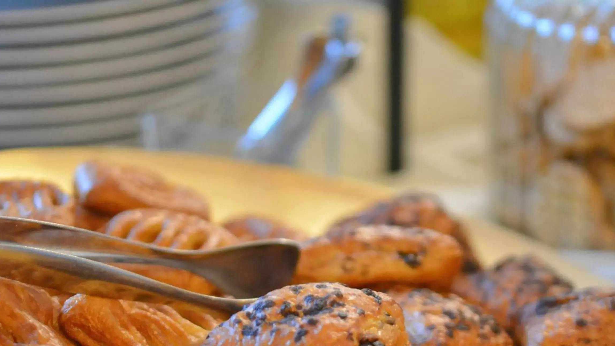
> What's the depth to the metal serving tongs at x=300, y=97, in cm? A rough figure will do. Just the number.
78
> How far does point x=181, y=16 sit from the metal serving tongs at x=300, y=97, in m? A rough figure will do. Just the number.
0.09
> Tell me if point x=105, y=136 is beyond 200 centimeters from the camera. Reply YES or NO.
NO.
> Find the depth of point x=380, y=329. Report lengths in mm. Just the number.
492
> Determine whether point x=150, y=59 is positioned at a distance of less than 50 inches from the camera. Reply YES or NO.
YES.
